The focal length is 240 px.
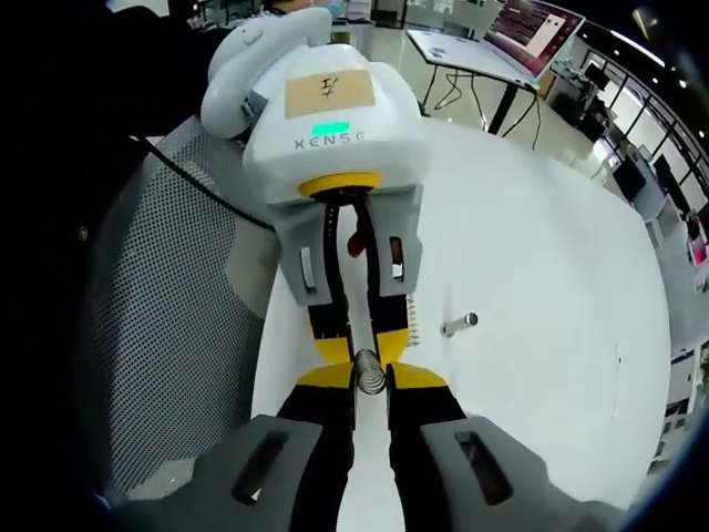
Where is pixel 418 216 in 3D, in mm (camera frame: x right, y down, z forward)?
(30, -26, 125)

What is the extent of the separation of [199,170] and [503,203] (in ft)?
1.318

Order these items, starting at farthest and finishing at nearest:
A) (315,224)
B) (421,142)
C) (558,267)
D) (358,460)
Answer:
1. (558,267)
2. (358,460)
3. (315,224)
4. (421,142)

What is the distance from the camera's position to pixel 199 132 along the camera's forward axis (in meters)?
0.148

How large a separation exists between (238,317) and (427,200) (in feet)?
0.917

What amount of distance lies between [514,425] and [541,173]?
470 millimetres

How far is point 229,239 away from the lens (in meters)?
0.214

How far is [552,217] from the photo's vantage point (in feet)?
1.031

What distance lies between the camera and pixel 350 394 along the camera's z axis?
8.1 centimetres

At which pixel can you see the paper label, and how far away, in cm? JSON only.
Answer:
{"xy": [329, 88], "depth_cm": 5.2}

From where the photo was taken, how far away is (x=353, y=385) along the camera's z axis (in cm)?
9.3

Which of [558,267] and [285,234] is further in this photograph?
[558,267]

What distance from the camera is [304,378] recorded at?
0.089 meters

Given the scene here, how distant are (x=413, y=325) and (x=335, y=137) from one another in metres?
0.211

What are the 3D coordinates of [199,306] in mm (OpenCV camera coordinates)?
(-152, 40, 178)

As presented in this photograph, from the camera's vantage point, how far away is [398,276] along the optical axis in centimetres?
13.5

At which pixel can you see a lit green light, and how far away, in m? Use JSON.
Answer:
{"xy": [330, 130], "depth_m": 0.053}

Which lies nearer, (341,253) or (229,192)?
(229,192)

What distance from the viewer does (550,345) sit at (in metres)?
0.220
